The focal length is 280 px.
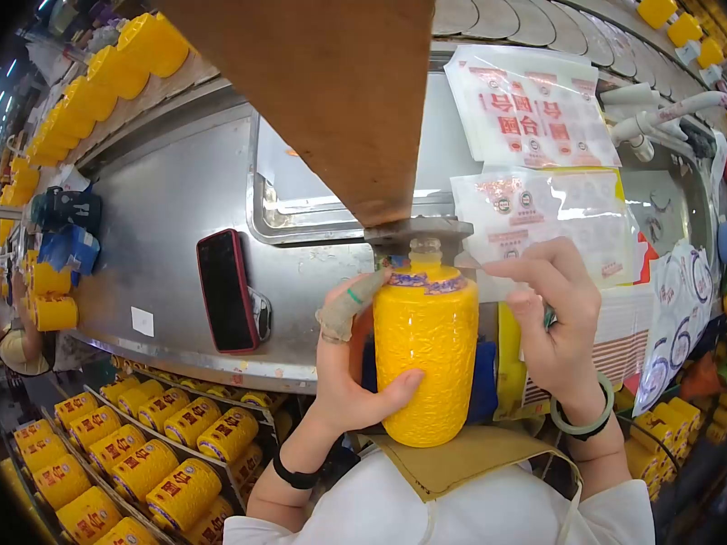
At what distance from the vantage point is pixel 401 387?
19.6 centimetres

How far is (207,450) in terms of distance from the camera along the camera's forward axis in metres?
0.42

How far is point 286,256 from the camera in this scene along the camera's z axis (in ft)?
1.17

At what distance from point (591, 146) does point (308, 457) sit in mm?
564

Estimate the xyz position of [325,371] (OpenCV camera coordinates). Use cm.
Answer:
(-3.3, 8.2, 22.3)

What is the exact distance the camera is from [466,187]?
30.5cm

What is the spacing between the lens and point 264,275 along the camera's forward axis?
36.4 centimetres

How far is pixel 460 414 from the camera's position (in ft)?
0.72

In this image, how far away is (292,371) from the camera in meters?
0.36

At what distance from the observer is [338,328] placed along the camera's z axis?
0.678 feet

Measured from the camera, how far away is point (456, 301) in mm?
194

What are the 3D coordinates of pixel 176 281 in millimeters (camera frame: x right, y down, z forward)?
(-314, 17, 393)

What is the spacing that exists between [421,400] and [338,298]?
0.11 metres

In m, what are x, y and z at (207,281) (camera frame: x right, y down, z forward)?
(-0.226, 0.015, 0.360)

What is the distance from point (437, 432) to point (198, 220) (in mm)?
432
